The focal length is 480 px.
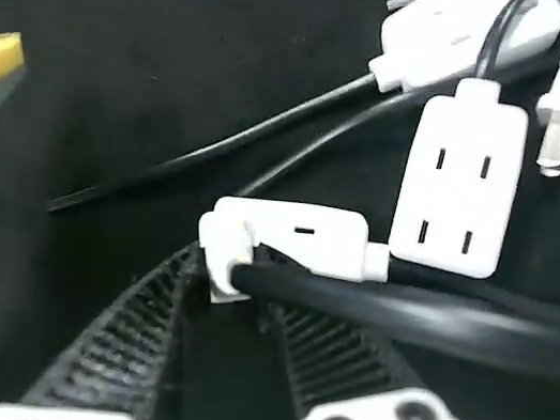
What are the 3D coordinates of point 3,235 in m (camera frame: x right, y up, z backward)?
(-0.118, -0.011, -0.206)

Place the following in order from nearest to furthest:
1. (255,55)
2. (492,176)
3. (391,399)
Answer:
(391,399) < (492,176) < (255,55)

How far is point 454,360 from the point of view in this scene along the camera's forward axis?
0.495 feet

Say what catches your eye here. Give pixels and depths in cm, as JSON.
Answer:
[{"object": "white angled plug", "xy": [292, 238], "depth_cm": 14.8}, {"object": "white outlet block", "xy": [458, 192], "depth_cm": 14.3}]

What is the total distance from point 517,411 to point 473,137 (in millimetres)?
80

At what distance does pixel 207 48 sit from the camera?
0.199 m

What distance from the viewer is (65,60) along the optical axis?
0.219 meters

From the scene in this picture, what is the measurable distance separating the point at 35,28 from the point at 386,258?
0.198 m

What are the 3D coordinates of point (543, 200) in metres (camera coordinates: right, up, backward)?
(0.082, 0.003, -0.155)

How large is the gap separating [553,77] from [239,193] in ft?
0.369

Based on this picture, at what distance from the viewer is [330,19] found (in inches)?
7.37

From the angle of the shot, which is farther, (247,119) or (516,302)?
(247,119)

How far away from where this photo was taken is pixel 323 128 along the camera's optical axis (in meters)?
0.178

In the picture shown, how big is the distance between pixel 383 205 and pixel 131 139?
106 mm

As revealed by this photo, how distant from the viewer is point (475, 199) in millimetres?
142

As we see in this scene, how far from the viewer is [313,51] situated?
0.610 feet

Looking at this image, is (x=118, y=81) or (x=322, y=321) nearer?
(x=322, y=321)

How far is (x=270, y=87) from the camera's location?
187 mm
